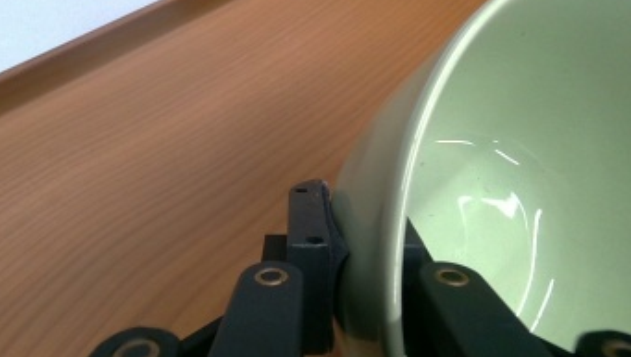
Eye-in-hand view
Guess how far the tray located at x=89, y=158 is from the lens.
around 14.4 cm

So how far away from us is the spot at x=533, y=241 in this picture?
around 15.7 cm

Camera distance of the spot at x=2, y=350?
around 11.9 cm

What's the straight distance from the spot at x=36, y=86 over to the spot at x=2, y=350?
around 9.1 cm

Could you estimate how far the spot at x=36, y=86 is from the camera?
around 14.2 cm

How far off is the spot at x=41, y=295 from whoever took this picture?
around 12.7 cm

